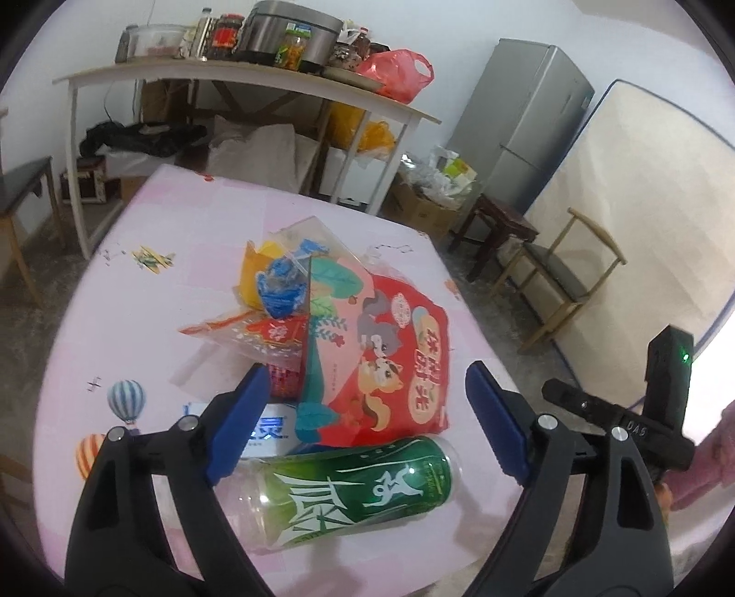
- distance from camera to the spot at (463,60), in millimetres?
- 1503 millimetres
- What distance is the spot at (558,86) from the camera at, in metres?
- 1.142 metres
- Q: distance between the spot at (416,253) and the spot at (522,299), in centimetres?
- 145.4 centimetres
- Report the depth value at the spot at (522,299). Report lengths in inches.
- 65.7 inches
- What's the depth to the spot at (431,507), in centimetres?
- 17.0 centimetres
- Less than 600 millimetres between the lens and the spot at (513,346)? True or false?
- false
